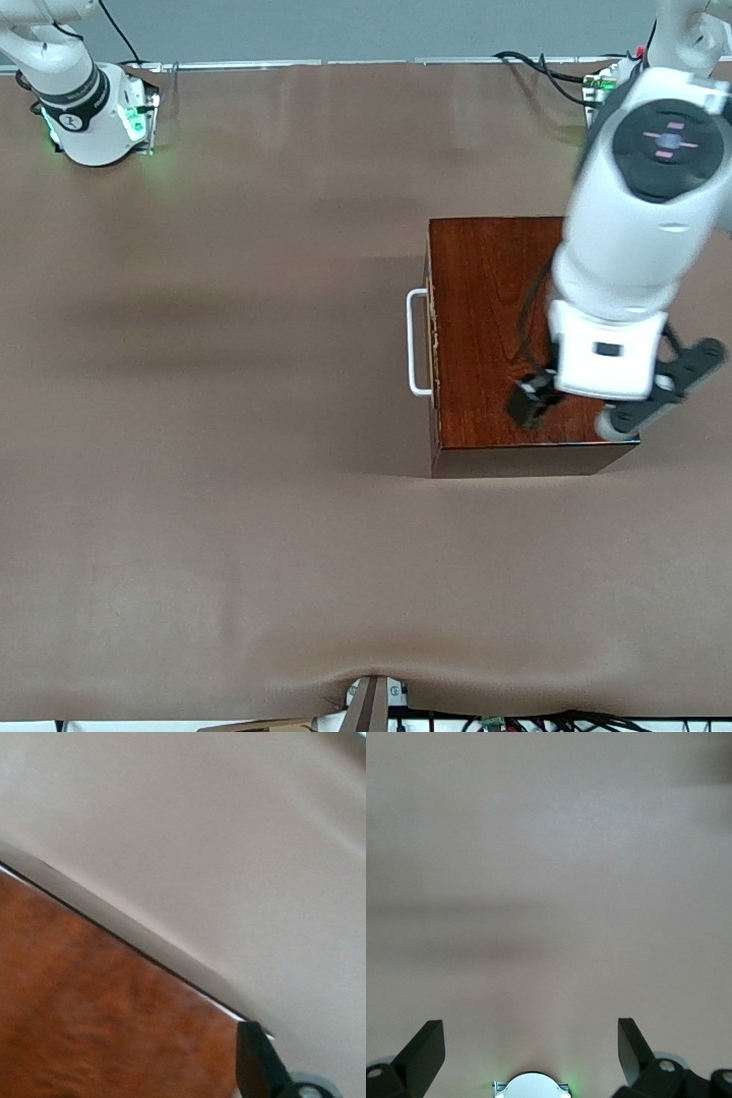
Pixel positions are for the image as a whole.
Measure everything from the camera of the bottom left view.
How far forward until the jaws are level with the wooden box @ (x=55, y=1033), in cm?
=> 14.6 centimetres
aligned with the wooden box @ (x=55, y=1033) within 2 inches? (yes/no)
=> No
